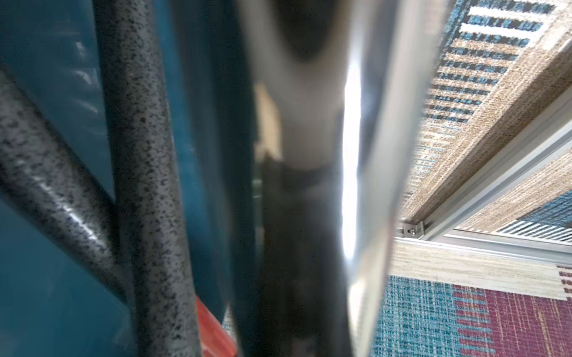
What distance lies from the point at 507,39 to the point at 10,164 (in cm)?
32.4

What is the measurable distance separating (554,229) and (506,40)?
448 mm

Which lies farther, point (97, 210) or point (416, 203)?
point (416, 203)

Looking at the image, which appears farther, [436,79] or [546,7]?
[436,79]

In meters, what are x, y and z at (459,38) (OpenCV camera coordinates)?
(0.155, -0.117, 0.243)

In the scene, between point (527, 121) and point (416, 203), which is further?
point (416, 203)

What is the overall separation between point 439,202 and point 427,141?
179mm

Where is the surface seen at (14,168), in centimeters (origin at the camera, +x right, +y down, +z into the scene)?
(-7.5, -0.3, 8.7)

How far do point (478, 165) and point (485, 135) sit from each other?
0.066 m

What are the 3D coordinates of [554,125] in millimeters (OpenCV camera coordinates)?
(256, -48, 257)

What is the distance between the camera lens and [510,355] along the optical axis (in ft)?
1.693

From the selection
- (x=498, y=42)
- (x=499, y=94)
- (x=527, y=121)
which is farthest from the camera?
(x=527, y=121)

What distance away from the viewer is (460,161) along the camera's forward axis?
1.288 feet

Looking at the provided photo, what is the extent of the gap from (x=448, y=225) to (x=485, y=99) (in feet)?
0.854

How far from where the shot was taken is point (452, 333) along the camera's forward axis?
1.758 feet

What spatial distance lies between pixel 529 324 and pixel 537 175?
32.7 centimetres

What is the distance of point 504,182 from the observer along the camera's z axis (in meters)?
0.348

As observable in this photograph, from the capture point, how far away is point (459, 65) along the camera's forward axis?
0.265 metres

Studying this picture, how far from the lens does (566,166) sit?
13.68 inches

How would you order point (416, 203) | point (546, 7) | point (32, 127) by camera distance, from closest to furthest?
point (32, 127), point (546, 7), point (416, 203)

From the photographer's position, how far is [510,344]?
1.713ft

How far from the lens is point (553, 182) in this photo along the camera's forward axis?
1.255ft

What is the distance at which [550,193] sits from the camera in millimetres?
405
